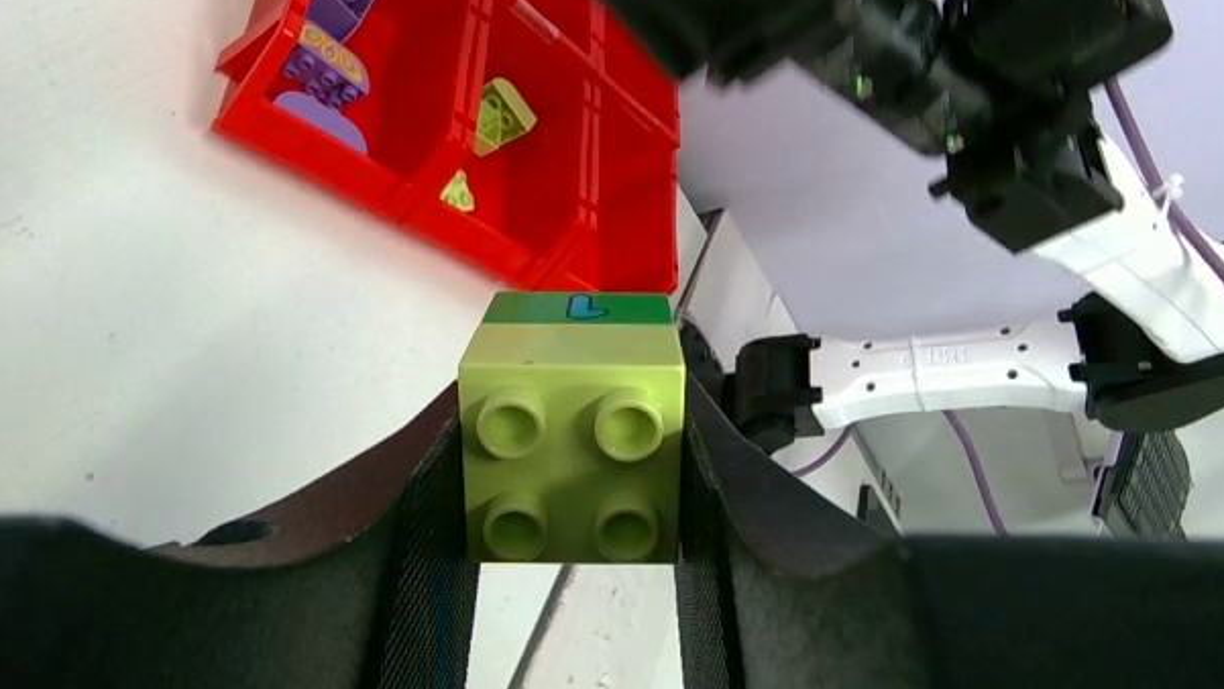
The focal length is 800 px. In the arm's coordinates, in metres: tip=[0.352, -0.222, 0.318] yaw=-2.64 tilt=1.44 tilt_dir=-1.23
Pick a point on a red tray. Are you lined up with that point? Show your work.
Red tray: at (277, 21)
Spot straight below the gripper: (3, 542)
Gap right in the picture ≈ 0.017 m
Gap up in the picture ≈ 0.253 m
Picture right, in the arm's axes = (cos(yaw), sin(yaw)) = (cos(-2.64), sin(-2.64)) = (-0.877, -0.481)
Picture up, in the arm's axes = (-sin(yaw), cos(yaw)) = (0.481, -0.877)
Move = gap right × picture right + gap up × picture up = 0.017 × (-0.877, -0.481) + 0.253 × (0.481, -0.877) = (0.107, -0.230) m
New position = tip + move = (0.352, -0.222) + (0.107, -0.230) = (0.459, -0.452) m
Distance to move = √(0.107² + (-0.230)²) = 0.254 m
Lined up (within 0.02 m)? 0.254 ≥ 0.02, so no
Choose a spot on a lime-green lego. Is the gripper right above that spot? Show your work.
Lime-green lego: at (575, 445)
Spot straight below the gripper: (3, 542)
Gap right in the picture ≈ -0.027 m (measured in the arm's xy plane; from this camera angle, the point appears right of the landing spot)
Gap up in the picture ≈ -0.023 m (measured in the arm's xy plane; from this camera angle, the point appears above the landing spot)
Picture right, in the arm's axes = (cos(yaw), sin(yaw)) = (cos(-2.64), sin(-2.64)) = (-0.877, -0.481)
Picture up, in the arm's axes = (-sin(yaw), cos(yaw)) = (0.481, -0.877)
Move = gap right × picture right + gap up × picture up = -0.027 × (-0.877, -0.481) + (-0.023) × (0.481, -0.877) = (0.013, 0.033) m
New position = tip + move = (0.352, -0.222) + (0.013, 0.033) = (0.365, -0.189) m
Distance to move = √(0.013² + 0.033²) = 0.035 m
Lined up (within 0.02 m)? 0.035 ≥ 0.02, so no
